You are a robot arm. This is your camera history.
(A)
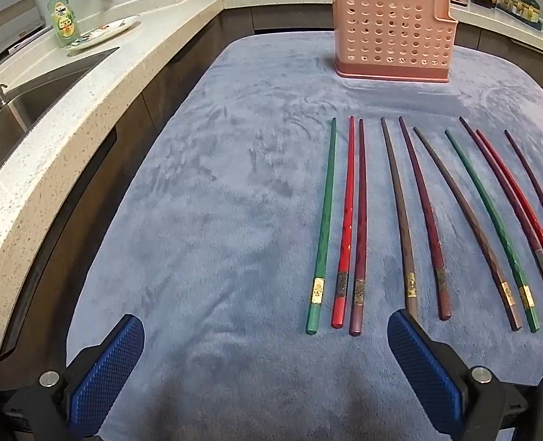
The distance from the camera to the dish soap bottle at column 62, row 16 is 0.577 metres.
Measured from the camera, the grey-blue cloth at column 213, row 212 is 0.258 metres away.
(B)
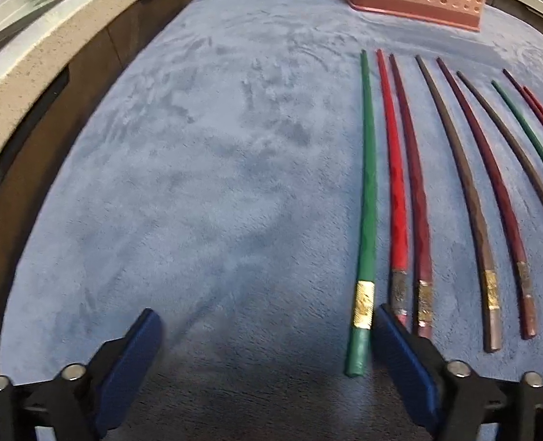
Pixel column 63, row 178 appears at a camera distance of 0.170 metres.
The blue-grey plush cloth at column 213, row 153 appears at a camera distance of 0.166 metres.
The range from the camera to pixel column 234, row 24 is 0.265 metres.
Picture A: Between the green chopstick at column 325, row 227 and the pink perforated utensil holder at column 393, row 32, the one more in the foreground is the green chopstick.
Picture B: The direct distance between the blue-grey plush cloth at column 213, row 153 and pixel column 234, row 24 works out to 0.196 metres.
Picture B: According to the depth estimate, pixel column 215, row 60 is 0.223 metres from the camera.
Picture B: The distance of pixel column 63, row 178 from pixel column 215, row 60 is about 0.152 metres.
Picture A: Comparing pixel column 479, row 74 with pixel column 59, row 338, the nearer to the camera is pixel column 59, row 338.
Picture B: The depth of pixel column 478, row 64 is 0.218 metres.
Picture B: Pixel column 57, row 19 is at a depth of 0.192 metres.
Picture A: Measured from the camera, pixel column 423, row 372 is 0.080 metres away.
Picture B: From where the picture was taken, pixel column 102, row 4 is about 0.229 metres away.
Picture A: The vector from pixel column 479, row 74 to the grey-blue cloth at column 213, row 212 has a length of 0.524 metres.
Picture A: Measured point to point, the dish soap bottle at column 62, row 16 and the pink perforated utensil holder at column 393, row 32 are 0.911 metres apart.
